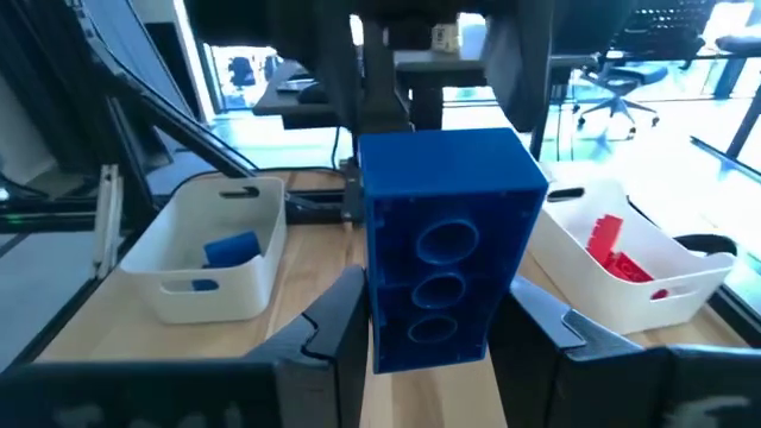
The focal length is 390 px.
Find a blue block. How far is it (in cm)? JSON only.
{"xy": [456, 182], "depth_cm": 6.5}
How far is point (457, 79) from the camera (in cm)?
87.9
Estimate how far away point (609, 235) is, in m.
0.429
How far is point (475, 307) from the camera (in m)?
0.090
